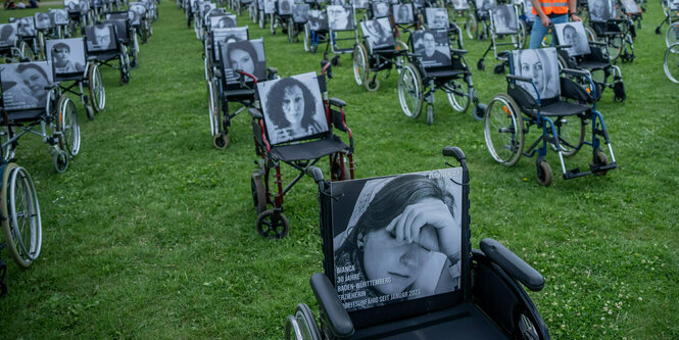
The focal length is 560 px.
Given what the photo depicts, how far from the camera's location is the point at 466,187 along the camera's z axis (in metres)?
2.68

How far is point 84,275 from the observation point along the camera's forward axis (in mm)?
4207

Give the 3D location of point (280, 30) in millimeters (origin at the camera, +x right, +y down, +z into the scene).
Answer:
(-2025, -4783, 19188)

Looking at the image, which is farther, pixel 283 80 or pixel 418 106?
pixel 418 106

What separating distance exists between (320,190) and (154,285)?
208cm

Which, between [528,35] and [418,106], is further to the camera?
[528,35]

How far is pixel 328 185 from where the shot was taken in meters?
2.51

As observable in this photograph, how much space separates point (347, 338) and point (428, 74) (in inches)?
209

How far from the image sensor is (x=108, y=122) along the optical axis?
29.0ft

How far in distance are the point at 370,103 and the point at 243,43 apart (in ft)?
8.19

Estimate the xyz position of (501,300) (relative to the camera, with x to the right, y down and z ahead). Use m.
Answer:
(0.74, 0.60, 2.56)

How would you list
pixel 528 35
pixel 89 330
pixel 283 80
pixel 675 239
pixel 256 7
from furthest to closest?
pixel 256 7 > pixel 528 35 > pixel 283 80 > pixel 675 239 > pixel 89 330

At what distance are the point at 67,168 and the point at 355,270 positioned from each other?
5.31m

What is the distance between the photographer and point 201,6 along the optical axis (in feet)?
55.3

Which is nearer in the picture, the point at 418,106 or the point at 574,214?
the point at 574,214

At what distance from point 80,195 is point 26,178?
61.4 inches

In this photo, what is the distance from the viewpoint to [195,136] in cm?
769

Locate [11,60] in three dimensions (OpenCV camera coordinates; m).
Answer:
(-6.41, -2.14, 10.97)

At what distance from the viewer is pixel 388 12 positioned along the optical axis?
12.9 metres

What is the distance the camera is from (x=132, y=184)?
607 centimetres

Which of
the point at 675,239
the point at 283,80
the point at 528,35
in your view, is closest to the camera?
the point at 675,239

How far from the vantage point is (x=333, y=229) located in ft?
8.27

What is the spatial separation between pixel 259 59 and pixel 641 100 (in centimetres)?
540
